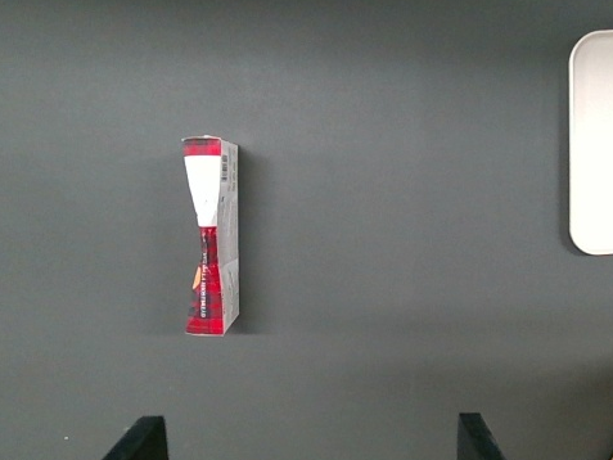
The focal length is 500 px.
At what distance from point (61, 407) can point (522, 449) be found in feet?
2.014

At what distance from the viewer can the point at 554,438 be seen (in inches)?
24.34

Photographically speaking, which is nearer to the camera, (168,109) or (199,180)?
(199,180)

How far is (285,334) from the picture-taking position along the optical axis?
63.8 centimetres

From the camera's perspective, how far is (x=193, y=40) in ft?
2.024

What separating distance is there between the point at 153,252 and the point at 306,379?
253 millimetres

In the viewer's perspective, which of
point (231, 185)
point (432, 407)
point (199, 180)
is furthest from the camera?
point (432, 407)

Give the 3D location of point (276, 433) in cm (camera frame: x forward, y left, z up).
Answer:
(64.9, 3.9, -27.0)

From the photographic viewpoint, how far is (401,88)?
1.973 ft

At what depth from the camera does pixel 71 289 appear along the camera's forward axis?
0.655 m

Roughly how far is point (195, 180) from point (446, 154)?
29.7cm

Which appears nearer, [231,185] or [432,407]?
[231,185]

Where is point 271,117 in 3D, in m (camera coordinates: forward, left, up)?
(0.617, 0.041, 0.135)

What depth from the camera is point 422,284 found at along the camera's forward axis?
2.027ft

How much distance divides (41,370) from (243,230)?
0.326m

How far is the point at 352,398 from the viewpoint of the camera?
637mm

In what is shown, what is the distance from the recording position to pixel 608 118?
58.2 centimetres

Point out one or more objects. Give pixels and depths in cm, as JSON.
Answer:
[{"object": "box", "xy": [211, 237], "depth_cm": 52.9}]
